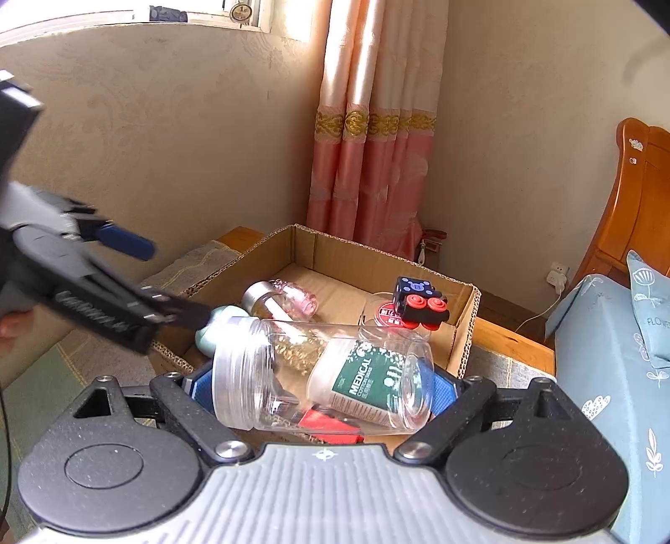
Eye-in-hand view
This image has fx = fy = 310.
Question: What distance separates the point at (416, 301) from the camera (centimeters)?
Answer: It's roughly 27.9 cm from the lens.

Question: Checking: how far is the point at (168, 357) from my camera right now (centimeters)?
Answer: I'd estimate 20.9 cm.

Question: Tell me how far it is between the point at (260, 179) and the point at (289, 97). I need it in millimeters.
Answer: About 178 mm.

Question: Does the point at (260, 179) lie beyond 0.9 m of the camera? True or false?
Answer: false

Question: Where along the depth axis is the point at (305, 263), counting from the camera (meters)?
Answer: I'd say 0.417 m.

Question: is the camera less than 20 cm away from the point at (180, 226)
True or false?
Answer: false

